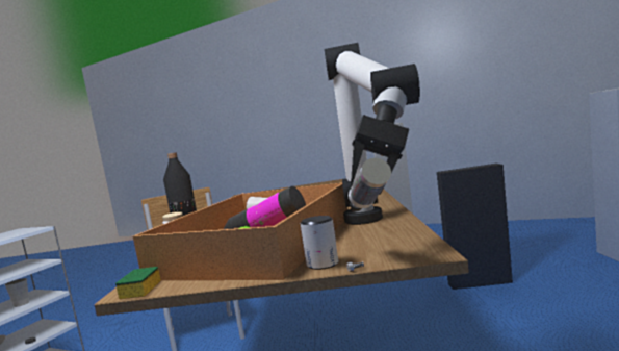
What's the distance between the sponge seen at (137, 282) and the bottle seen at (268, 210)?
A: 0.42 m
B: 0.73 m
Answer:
A
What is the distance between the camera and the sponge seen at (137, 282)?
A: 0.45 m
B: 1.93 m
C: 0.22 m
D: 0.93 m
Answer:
D
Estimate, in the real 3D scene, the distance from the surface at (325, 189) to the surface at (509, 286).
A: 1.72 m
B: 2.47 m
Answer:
A
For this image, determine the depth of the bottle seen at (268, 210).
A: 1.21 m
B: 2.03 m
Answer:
A
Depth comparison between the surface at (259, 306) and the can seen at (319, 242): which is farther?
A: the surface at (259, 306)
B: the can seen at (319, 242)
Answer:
A
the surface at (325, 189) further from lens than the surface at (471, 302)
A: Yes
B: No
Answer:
B
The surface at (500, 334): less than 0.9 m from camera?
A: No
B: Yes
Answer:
A
